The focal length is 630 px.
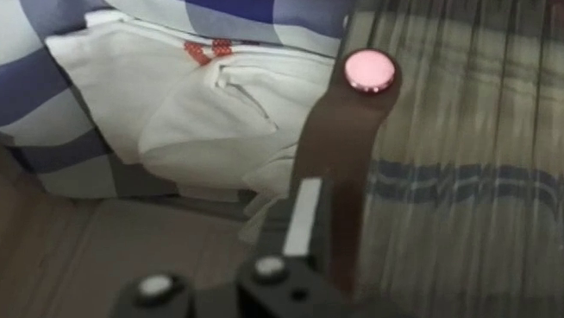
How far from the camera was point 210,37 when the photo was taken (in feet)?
1.07

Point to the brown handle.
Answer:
[339, 152]

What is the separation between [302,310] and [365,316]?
0.01 metres

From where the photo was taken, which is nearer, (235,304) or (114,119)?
(235,304)

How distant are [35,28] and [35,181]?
0.15 m

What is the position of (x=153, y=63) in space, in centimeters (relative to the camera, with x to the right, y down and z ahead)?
(-6.6, -5.1, 34.8)

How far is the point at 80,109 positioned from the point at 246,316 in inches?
11.74

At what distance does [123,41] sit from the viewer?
0.34 metres

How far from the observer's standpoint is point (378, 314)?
95 millimetres

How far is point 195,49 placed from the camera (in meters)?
0.33

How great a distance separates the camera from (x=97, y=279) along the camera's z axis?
47.4 centimetres

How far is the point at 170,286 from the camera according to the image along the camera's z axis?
11.2 cm

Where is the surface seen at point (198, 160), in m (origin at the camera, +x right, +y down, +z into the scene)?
(-0.052, 0.001, 0.421)

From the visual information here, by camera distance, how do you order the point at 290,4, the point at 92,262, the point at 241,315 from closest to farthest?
the point at 241,315 < the point at 290,4 < the point at 92,262

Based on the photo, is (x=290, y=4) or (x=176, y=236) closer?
(x=290, y=4)

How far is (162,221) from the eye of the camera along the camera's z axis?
486mm

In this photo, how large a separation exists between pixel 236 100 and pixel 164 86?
0.132 feet

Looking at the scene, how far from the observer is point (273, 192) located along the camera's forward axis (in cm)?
43.2
